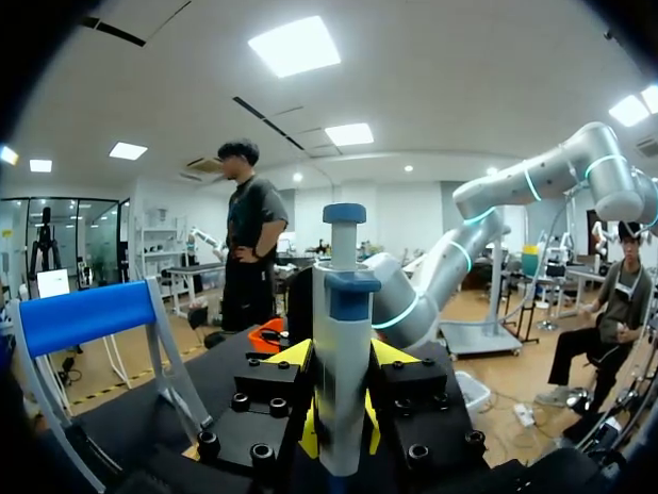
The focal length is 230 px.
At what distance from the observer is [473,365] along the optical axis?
4.844ft

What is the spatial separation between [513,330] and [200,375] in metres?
3.032

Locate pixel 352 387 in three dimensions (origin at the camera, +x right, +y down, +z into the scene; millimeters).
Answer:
(11, 64, 89)

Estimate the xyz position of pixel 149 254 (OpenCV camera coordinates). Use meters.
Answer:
(-3.498, 0.107, 3.381)

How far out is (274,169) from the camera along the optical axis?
13.523 feet

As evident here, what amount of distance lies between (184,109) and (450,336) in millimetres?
3800

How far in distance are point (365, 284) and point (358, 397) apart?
5.8 cm

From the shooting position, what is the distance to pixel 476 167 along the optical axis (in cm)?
355.9

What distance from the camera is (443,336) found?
6.692ft

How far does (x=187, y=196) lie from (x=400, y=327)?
5.561 meters

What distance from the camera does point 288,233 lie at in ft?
19.527

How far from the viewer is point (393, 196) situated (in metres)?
5.129

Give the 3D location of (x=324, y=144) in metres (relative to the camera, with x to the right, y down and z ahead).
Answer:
(-0.088, -1.640, 3.348)

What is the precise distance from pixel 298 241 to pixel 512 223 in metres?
5.617

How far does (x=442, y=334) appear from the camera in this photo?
2088 millimetres

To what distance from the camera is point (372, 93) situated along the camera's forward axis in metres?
1.950

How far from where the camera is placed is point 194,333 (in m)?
2.335

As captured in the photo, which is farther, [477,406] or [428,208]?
[428,208]

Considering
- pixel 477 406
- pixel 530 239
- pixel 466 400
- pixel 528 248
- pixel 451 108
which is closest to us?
pixel 477 406

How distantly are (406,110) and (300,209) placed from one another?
13.367ft

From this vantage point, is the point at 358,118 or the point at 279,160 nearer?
the point at 358,118

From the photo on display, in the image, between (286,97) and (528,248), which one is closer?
(286,97)

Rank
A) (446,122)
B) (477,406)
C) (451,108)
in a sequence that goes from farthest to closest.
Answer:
(446,122) > (451,108) > (477,406)
